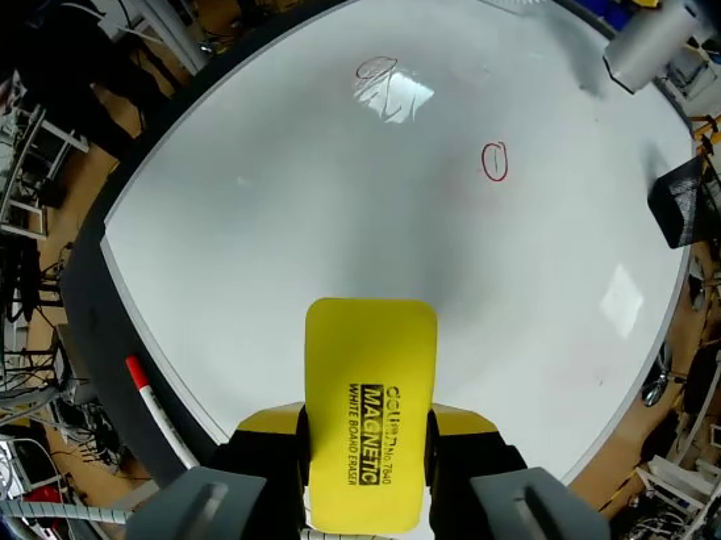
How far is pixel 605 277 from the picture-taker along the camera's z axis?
0.18m

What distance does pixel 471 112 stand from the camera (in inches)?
8.33

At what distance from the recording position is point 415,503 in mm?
76

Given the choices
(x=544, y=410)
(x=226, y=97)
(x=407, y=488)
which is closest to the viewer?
(x=407, y=488)

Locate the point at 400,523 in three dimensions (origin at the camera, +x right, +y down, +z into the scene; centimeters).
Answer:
(1.5, 9.9, 7.3)

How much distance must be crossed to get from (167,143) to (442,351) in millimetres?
365

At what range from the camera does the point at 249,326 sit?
20.3cm

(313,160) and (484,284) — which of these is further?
(313,160)

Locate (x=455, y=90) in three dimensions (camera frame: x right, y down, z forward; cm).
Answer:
(9.1, -17.7, 21.7)

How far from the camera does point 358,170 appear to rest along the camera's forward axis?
21.2 cm

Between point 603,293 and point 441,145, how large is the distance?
0.20m

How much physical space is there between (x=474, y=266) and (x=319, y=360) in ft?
0.47

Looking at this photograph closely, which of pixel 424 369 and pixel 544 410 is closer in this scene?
pixel 424 369

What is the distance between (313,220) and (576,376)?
25.5 cm

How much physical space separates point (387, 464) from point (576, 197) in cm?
25.7

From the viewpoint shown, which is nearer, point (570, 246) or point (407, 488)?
point (407, 488)

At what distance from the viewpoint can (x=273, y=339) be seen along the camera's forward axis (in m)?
0.20

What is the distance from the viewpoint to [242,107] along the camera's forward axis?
0.24 m

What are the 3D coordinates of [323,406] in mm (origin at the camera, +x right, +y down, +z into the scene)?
(-13, 47, 87)

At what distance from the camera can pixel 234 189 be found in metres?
0.22

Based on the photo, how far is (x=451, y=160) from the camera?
20.6 centimetres

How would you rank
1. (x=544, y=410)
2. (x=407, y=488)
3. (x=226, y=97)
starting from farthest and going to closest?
1. (x=226, y=97)
2. (x=544, y=410)
3. (x=407, y=488)

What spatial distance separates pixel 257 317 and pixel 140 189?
0.760 feet
